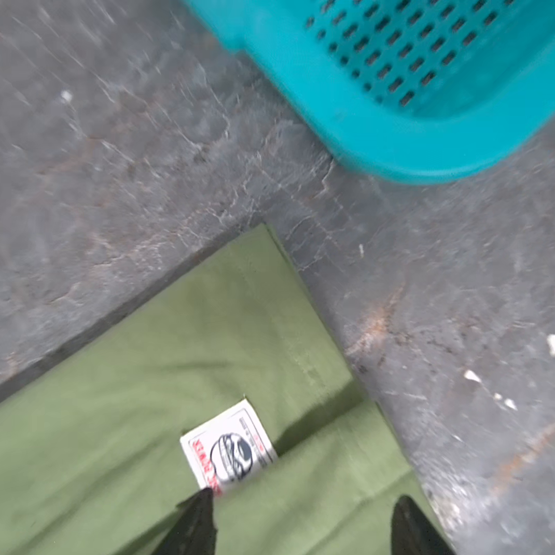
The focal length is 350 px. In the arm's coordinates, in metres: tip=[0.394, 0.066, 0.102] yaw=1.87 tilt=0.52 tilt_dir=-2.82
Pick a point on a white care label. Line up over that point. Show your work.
White care label: pixel (228, 448)
Spot straight below the gripper: (305, 423)
Error right in the picture ≈ -0.040 m
Error up in the picture ≈ -0.012 m
Picture right, in the arm's axes = (cos(yaw), sin(yaw)) = (cos(1.87), sin(1.87)) = (-0.295, 0.956)
Picture up, in the arm's axes = (-sin(yaw), cos(yaw)) = (-0.956, -0.295)
Move = error right × picture right + error up × picture up = -0.040 × (-0.295, 0.956) + (-0.012) × (-0.956, -0.295) = (0.023, -0.035) m
Target = tip + move = (0.394, 0.066) + (0.023, -0.035) = (0.417, 0.031) m
Distance to move = √(0.023² + (-0.035)²) = 0.042 m
Lined up to begin with (within 0.02 m)? 0.042 ≥ 0.02, so no
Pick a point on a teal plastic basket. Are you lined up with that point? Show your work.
Teal plastic basket: pixel (421, 85)
Spot straight below the gripper: (305, 423)
Error right in the picture ≈ 0.065 m
Error up in the picture ≈ 0.169 m
Picture right, in the arm's axes = (cos(yaw), sin(yaw)) = (cos(1.87), sin(1.87)) = (-0.295, 0.956)
Picture up, in the arm's axes = (-sin(yaw), cos(yaw)) = (-0.956, -0.295)
Move = error right × picture right + error up × picture up = 0.065 × (-0.295, 0.956) + 0.169 × (-0.956, -0.295) = (-0.181, 0.012) m
Target = tip + move = (0.394, 0.066) + (-0.181, 0.012) = (0.213, 0.078) m
Distance to move = √((-0.181)² + 0.012²) = 0.181 m
Lined up (within 0.02 m)? 0.181 ≥ 0.02, so no
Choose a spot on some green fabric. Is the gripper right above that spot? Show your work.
Green fabric: pixel (21, 524)
Spot straight below the gripper: (305, 423)
Error right in the picture ≈ -0.147 m
Error up in the picture ≈ -0.047 m
Picture right, in the arm's axes = (cos(yaw), sin(yaw)) = (cos(1.87), sin(1.87)) = (-0.295, 0.956)
Picture up, in the arm's axes = (-sin(yaw), cos(yaw)) = (-0.956, -0.295)
Move = error right × picture right + error up × picture up = -0.147 × (-0.295, 0.956) + (-0.047) × (-0.956, -0.295) = (0.088, -0.127) m
Target = tip + move = (0.394, 0.066) + (0.088, -0.127) = (0.482, -0.061) m
Distance to move = √(0.088² + (-0.127)²) = 0.155 m
Lined up (within 0.02 m)? 0.155 ≥ 0.02, so no
